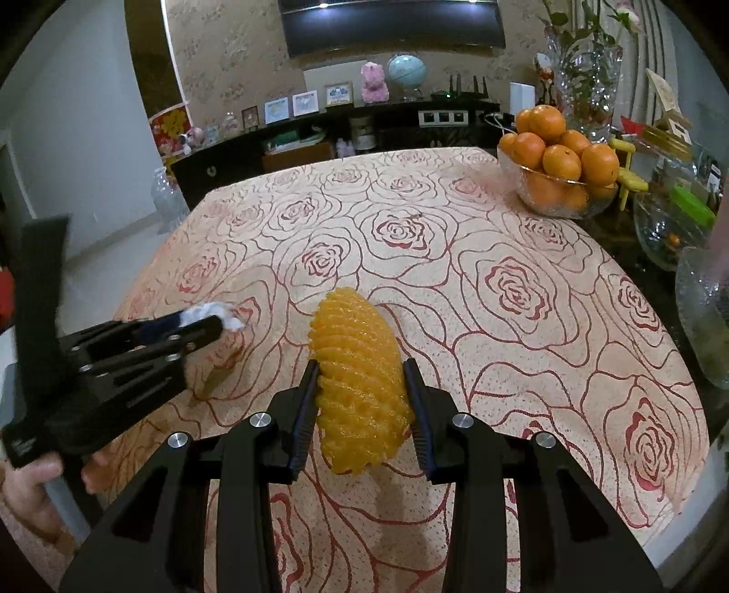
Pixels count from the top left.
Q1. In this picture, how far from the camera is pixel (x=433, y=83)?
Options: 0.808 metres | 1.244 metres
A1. 1.244 metres

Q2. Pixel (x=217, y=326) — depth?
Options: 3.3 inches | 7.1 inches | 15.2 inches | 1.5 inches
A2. 7.1 inches

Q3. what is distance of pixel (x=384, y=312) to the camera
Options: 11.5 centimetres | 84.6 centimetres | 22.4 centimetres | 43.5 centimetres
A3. 22.4 centimetres

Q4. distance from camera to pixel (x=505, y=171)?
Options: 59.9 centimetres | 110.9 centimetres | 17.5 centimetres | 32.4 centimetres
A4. 32.4 centimetres

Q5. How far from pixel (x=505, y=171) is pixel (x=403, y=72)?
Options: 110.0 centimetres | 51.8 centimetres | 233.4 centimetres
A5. 110.0 centimetres

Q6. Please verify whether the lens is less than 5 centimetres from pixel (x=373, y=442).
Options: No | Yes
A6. No

